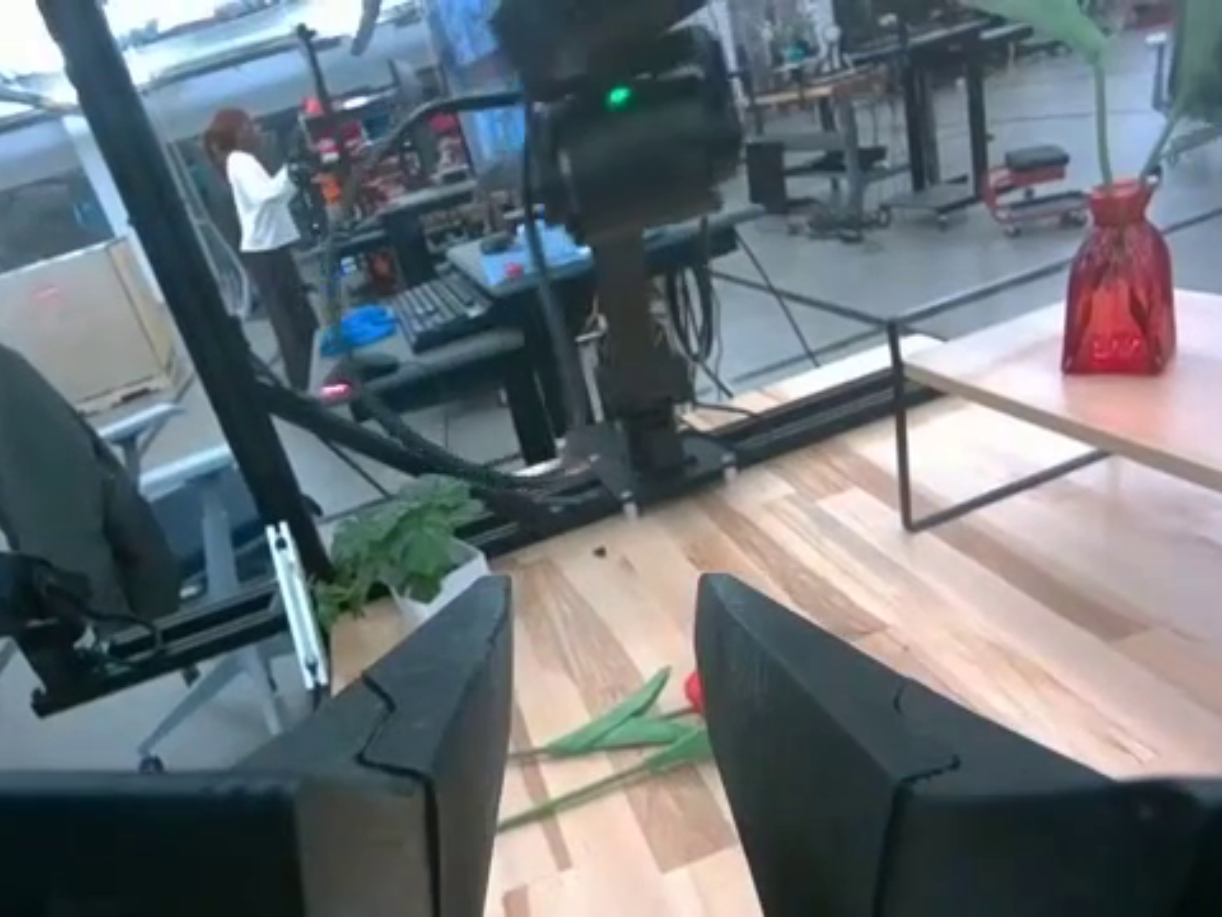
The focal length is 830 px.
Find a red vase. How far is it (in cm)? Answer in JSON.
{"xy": [1121, 284], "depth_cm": 49.1}
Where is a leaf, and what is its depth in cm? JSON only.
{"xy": [571, 742], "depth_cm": 55.4}
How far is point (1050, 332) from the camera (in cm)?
58.2
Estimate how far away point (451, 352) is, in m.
1.333
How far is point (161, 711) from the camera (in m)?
2.325
